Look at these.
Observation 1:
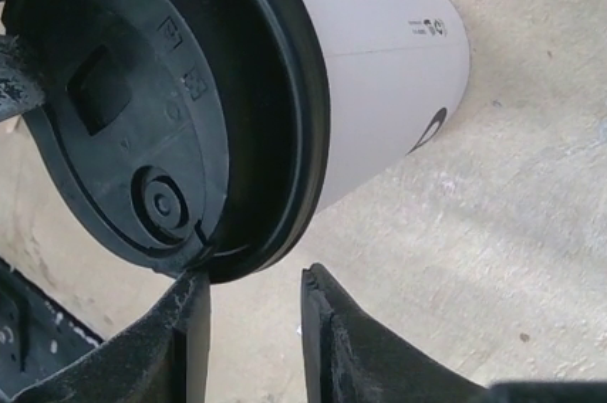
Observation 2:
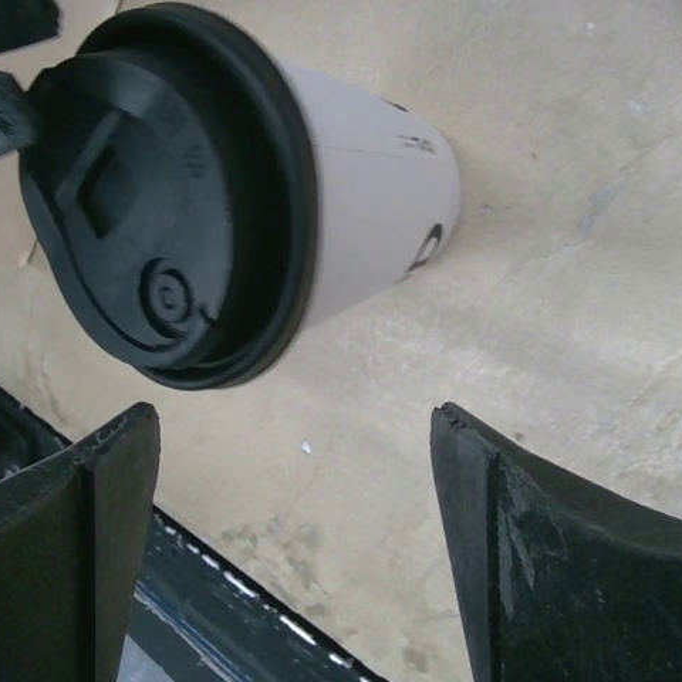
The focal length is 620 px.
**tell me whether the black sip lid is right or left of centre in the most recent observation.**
left

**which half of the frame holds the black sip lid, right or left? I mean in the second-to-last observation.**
left

